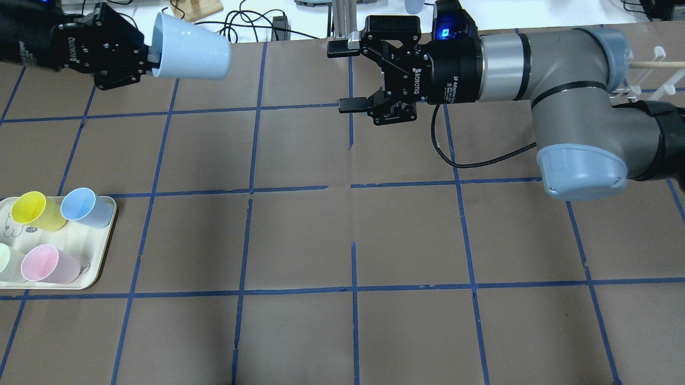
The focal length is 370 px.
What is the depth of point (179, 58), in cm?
44.2
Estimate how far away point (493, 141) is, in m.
0.910
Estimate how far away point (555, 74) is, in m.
0.399
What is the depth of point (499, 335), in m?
0.734
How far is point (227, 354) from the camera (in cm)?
74.6
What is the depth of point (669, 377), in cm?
69.3
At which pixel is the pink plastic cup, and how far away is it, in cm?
(41, 262), 80.1 cm
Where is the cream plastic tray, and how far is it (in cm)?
(85, 235), 86.6 cm
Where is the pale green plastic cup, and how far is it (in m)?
(13, 272), 0.775 m
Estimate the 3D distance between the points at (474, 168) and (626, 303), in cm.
40.4
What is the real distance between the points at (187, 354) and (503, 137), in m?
0.856
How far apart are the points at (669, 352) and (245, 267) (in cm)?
85.2
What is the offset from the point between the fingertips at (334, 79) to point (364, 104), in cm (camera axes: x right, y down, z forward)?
3.9, 2.4, 3.1
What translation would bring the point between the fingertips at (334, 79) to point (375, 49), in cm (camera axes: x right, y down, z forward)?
4.7, -1.7, -5.4
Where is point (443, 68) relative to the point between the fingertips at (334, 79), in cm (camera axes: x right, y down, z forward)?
12.2, 0.3, -5.3
